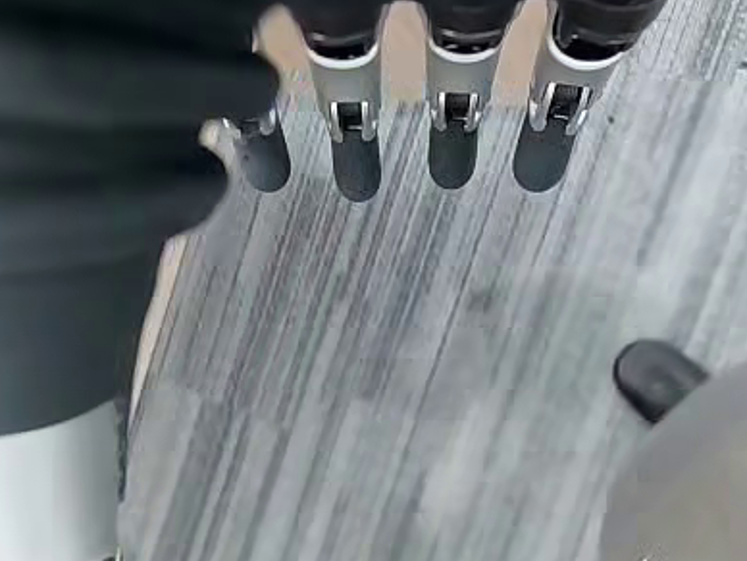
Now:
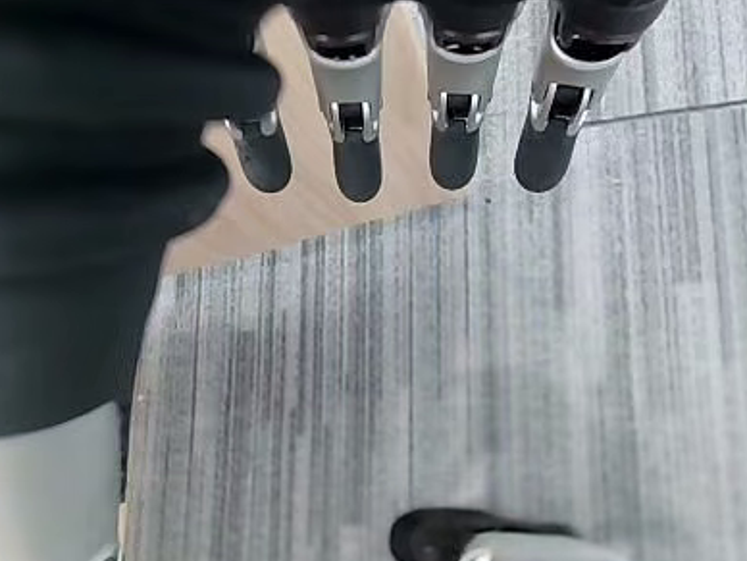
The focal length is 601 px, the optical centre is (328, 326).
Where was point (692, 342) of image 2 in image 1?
out of view
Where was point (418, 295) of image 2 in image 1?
[501, 203]
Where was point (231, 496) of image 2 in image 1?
[261, 336]
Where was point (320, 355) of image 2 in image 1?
[382, 232]
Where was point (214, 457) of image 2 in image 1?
[254, 296]
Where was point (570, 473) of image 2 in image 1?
[583, 420]
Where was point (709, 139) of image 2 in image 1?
out of view
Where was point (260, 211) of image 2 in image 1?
hidden
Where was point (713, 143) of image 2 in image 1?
out of view
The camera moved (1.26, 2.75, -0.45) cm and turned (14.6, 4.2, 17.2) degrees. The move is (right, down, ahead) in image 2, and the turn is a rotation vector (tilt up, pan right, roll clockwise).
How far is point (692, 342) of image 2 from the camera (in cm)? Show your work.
Same point in image 1: out of view, so can't triangulate
Depth: about 58.5 cm
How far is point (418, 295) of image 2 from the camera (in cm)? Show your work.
Same point in image 1: (501, 203)
Lens distortion: small
Without the rotation = (501, 203) rotated by (-14.6, -4.2, -17.2) degrees = (431, 319)
Parallax in y = 319 - 295 = 24 px
Pixels from centre = 319 - 326 = -7 px
Depth = (focal length * move down - pixels from centre * move ahead) / parallax = (601 * 2.75 - (-7) * (-0.45)) / 24 = (1652.75 - 3.15) / 24 = 1649.6 / 24 = 68.7 cm
